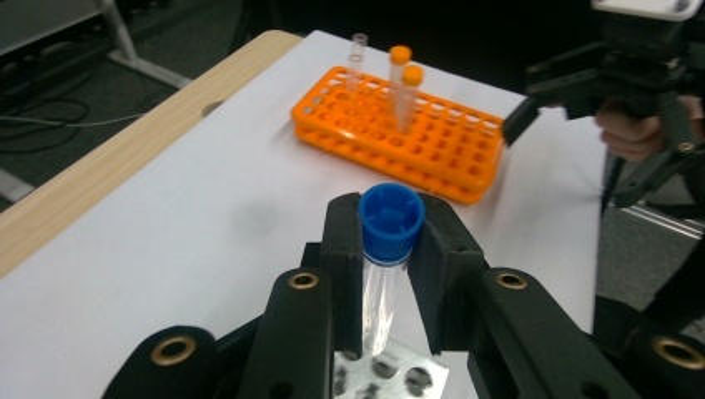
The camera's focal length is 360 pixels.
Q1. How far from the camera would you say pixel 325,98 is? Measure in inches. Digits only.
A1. 17.6

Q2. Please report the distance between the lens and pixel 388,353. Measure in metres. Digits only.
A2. 0.238

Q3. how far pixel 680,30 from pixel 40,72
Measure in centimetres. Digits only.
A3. 216.4

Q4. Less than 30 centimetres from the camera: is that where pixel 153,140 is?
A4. no

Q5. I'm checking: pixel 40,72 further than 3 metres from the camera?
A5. no

